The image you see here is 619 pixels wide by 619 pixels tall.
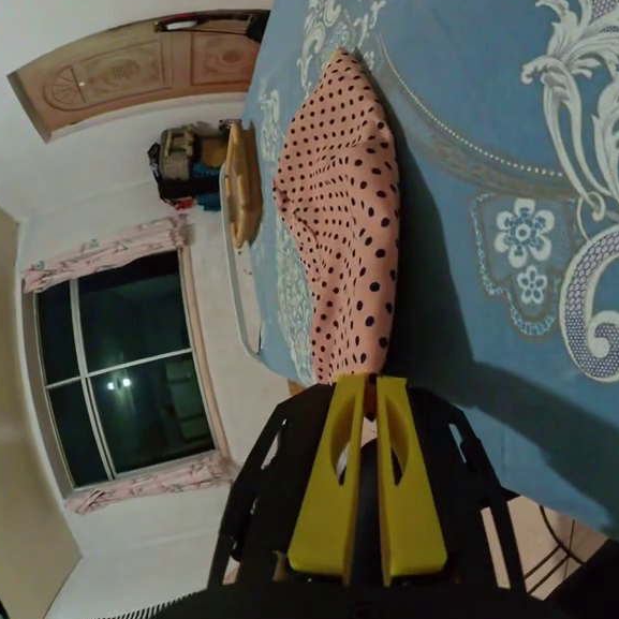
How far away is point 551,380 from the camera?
0.455ft

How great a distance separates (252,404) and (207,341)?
952 millimetres

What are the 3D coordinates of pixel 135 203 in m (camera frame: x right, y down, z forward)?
(-2.220, -1.437, 3.559)

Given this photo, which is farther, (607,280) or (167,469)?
(167,469)

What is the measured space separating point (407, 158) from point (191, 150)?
341.9 centimetres

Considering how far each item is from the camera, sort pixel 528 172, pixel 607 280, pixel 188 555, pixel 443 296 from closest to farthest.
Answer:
pixel 607 280
pixel 528 172
pixel 443 296
pixel 188 555

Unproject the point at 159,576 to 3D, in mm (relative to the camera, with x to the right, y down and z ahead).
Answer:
(-2079, 3026, 2516)

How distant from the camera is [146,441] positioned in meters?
3.509

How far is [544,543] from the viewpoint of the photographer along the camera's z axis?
1.978ft

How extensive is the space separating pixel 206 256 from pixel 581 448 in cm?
394.8

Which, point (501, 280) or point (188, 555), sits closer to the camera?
point (501, 280)

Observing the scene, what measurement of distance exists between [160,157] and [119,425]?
126.53 inches

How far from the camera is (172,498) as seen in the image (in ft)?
10.116

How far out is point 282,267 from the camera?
88.7 centimetres

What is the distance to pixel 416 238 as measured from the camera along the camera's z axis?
27.1 centimetres

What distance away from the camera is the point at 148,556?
2766 millimetres

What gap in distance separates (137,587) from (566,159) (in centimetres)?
445.1

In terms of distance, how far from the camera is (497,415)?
0.183 m

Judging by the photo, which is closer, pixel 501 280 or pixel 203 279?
pixel 501 280

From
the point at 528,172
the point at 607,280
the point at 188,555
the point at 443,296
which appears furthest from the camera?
the point at 188,555

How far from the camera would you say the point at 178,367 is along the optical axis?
3732 millimetres

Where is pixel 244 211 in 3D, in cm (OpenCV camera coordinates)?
(-23.5, -34.9, 107.0)

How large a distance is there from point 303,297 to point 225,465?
3.461m
